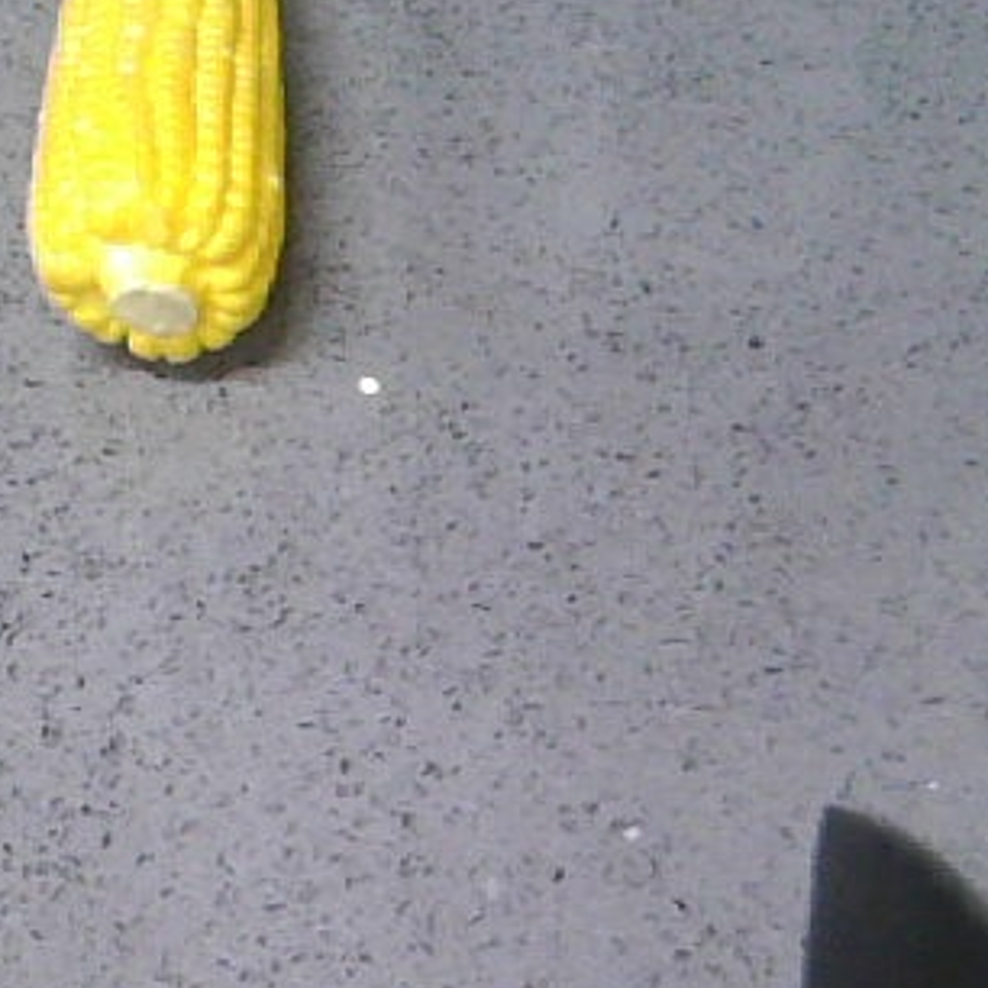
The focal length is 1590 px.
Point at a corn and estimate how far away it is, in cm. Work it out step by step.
Pixel: (156, 172)
Edge pixels: (46, 90), (279, 90)
Apparent size = 279 − 46 = 233 px
Physical size ≈ 4.9 cm
Depth = focal length × physical size / apparent size = 1590 × 4.9 / 233 = 33.4 cm
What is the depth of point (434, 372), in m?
0.33
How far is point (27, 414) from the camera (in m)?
0.33
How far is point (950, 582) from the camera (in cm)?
30.1
